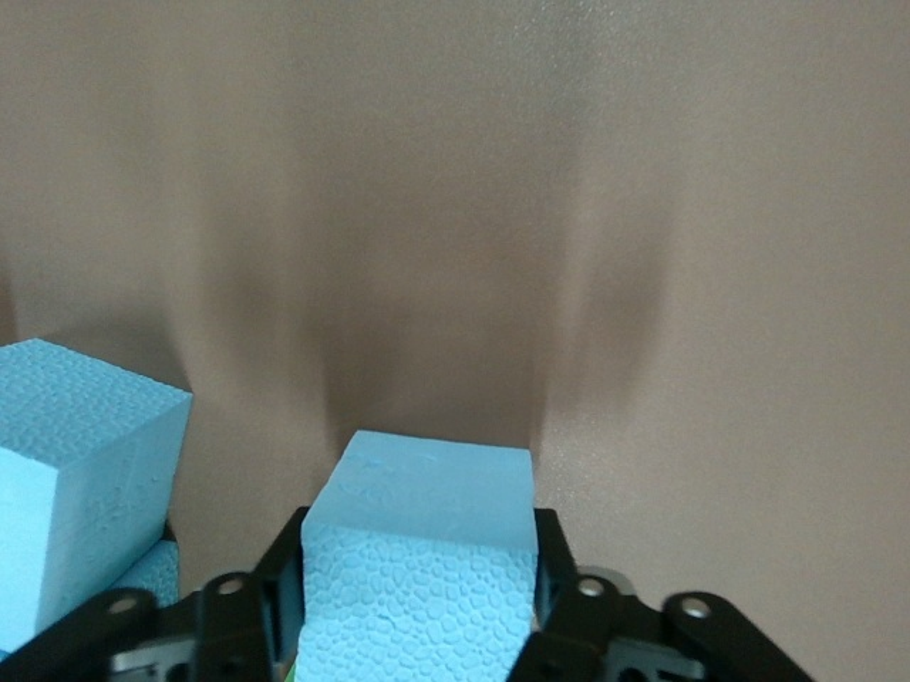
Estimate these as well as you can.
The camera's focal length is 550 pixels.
To get the tool pointing straight at the outer light blue block at pixel x=157, y=571, which way do I go and by how much, in centimetres?
Left 9.8 cm, down 2.1 cm.
